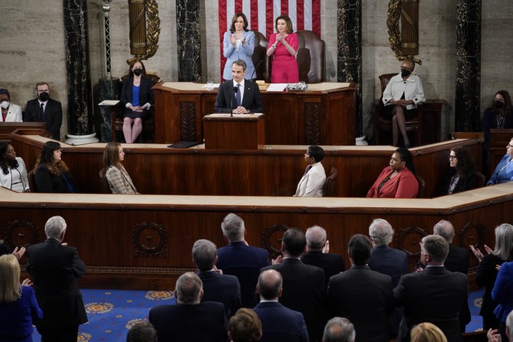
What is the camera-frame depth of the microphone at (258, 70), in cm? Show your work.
Opposite edges: (255, 59), (255, 81)
Actual size parallel to the image plane ≈ 36.9 cm
Size in pixels = 81 - 59 = 22 px
Focal length ≈ 1650 px
Distance from the camera = focal length × actual size / size in pixels = 1650 × 36.9 / 22 = 2767.5 cm
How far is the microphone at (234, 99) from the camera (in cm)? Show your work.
Opposite edges: (233, 86), (232, 115)
Actual size parallel to the image plane ≈ 36.2 cm
Size in pixels = √((233 - 232)² + (115 - 86)²) = 29 px
Distance from the camera = focal length × actual size / size in pixels = 1650 × 36.2 / 29 = 2059.7 cm
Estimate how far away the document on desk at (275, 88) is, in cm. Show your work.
Opposite edges: (267, 87), (286, 87)
Actual size parallel to the image plane ≈ 26.6 cm
Size in pixels = 286 - 267 = 19 px
Distance from the camera = focal length × actual size / size in pixels = 1650 × 26.6 / 19 = 2310.0 cm
